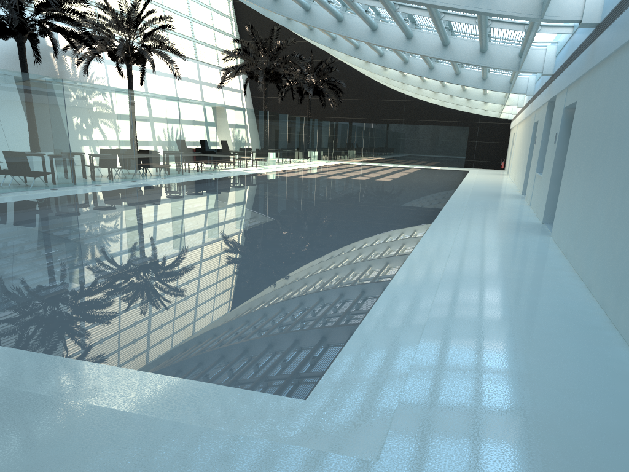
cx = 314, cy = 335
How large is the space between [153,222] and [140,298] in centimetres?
480

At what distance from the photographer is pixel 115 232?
849 cm

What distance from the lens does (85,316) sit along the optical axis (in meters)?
4.65

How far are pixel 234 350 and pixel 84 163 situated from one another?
13.1 m

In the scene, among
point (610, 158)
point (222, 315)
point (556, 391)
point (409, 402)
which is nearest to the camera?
point (409, 402)

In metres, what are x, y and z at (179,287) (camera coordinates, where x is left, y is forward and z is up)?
(1.43, 5.64, 0.51)

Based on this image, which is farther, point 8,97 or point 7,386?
point 8,97

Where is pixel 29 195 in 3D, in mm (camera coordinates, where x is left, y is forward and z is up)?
(6628, 12441, 3264)

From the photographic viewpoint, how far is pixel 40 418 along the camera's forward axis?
2.90 metres

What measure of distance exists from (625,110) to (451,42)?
948cm

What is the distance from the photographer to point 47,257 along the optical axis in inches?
262

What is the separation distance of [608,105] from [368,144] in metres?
32.8

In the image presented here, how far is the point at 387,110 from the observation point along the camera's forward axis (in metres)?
37.7

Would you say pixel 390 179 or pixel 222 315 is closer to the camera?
pixel 222 315

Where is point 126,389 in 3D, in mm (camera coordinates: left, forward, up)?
(1169, 3325, -337)

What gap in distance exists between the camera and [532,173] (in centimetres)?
1529

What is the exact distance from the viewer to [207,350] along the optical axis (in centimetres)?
402

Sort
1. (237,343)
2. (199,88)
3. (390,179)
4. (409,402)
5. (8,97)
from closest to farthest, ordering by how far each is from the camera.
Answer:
1. (409,402)
2. (237,343)
3. (8,97)
4. (390,179)
5. (199,88)

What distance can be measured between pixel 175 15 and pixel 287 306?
3242 centimetres

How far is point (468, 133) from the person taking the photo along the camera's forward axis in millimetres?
35467

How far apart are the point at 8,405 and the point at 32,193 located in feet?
37.7

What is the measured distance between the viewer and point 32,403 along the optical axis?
3.05m
